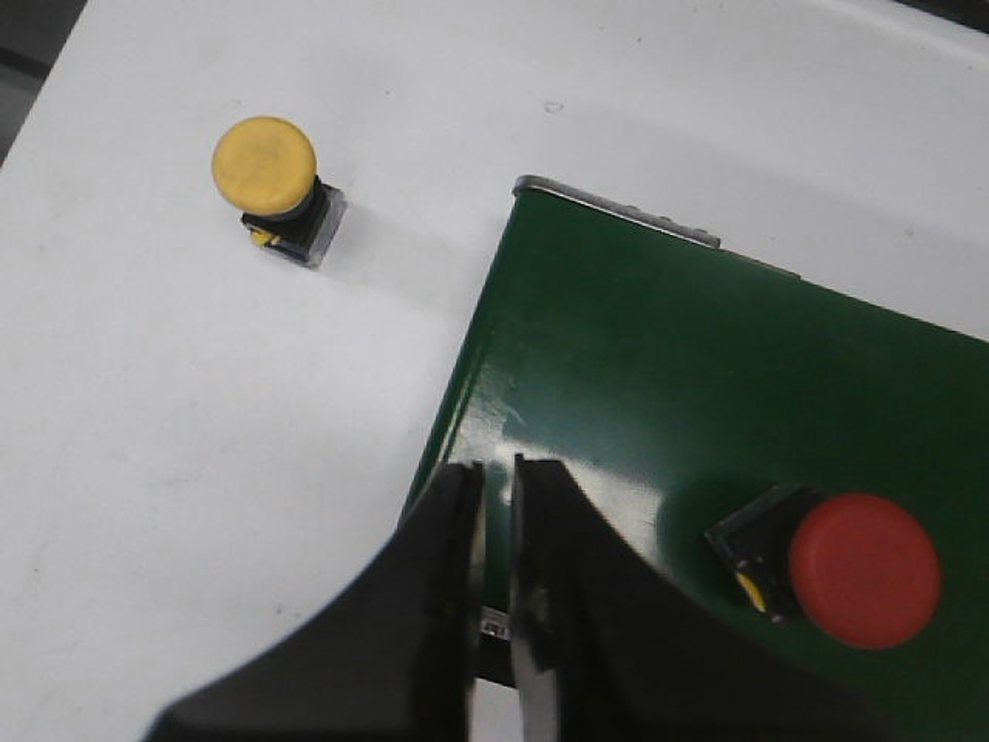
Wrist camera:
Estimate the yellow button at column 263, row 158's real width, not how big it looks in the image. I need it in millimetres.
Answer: 38 millimetres.
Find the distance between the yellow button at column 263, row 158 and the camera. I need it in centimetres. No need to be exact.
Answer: 29 centimetres.
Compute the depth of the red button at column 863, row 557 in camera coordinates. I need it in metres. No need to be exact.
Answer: 0.21 metres.
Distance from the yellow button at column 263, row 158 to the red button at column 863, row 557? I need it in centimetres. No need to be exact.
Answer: 24 centimetres.
